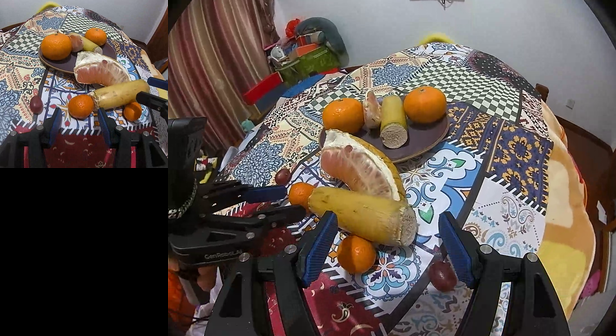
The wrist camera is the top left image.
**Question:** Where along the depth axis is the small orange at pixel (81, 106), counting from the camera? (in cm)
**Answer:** That's 11.8 cm.

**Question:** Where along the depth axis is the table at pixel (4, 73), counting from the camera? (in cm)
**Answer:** That's 14.7 cm.

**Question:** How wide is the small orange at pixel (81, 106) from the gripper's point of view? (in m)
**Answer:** My estimate is 0.037 m.

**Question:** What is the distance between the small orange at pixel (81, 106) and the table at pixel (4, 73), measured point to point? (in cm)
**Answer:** approx 17.1 cm

